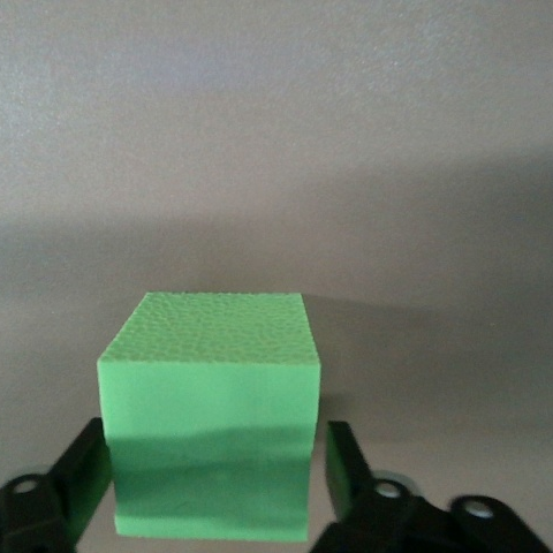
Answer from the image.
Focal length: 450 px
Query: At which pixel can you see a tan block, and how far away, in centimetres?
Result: Not found
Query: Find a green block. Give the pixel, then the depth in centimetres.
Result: (210, 403), 12.4 cm
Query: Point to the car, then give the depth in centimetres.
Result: Not in frame
